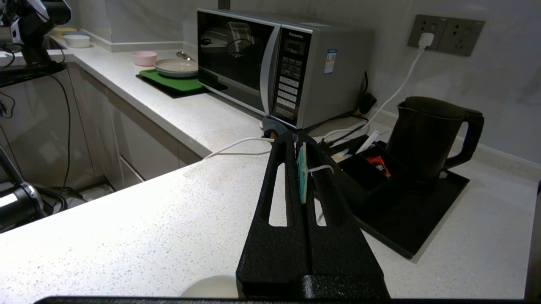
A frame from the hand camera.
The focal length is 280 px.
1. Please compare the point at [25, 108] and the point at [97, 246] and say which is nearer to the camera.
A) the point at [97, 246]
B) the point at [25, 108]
A)
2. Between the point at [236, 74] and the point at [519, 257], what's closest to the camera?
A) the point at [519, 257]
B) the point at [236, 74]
A)
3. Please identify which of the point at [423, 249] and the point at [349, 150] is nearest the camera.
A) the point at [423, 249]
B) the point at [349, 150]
A)
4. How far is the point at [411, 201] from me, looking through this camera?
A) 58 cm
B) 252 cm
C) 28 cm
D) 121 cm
A)
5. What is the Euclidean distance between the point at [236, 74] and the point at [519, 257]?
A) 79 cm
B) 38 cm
A)
